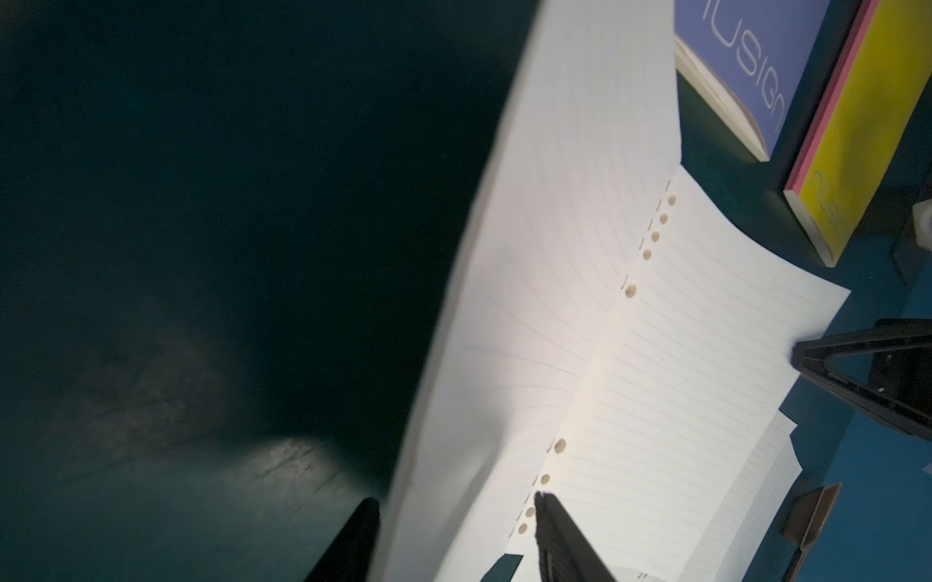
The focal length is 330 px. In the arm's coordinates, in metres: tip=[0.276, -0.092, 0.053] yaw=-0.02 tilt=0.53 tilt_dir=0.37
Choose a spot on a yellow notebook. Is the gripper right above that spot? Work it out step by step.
Yellow notebook: at (842, 178)
Going straight down, the gripper lands at: (411, 416)
Offset right in the image ≈ 0.329 m
Offset up in the image ≈ 0.096 m
Image right, in the arm's axes = (cos(yaw), sin(yaw)) = (cos(-0.02), sin(-0.02)) = (1.000, -0.020)
Image up, in the arm's axes = (-sin(yaw), cos(yaw)) = (0.020, 1.000)
Move = offset right × image right + offset up × image up = 0.329 × (1.000, -0.020) + 0.096 × (0.020, 1.000) = (0.331, 0.089) m
Goal = tip + move = (0.276, -0.092) + (0.331, 0.089) = (0.607, -0.003) m
Distance to move = √(0.331² + 0.089²) = 0.343 m
Lined up (within 0.02 m)? 0.343 ≥ 0.02, so no
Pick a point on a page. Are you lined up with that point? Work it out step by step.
Page: at (665, 427)
Going straight down, the gripper lands at: (411, 416)
Offset right in the image ≈ 0.155 m
Offset up in the image ≈ -0.046 m
Image right, in the arm's axes = (cos(yaw), sin(yaw)) = (cos(-0.02), sin(-0.02)) = (1.000, -0.020)
Image up, in the arm's axes = (-sin(yaw), cos(yaw)) = (0.020, 1.000)
Move = offset right × image right + offset up × image up = 0.155 × (1.000, -0.020) + (-0.046) × (0.020, 1.000) = (0.154, -0.049) m
Goal = tip + move = (0.276, -0.092) + (0.154, -0.049) = (0.430, -0.141) m
Distance to move = √(0.154² + (-0.049)²) = 0.162 m
Lined up (within 0.02 m)? 0.162 ≥ 0.02, so no
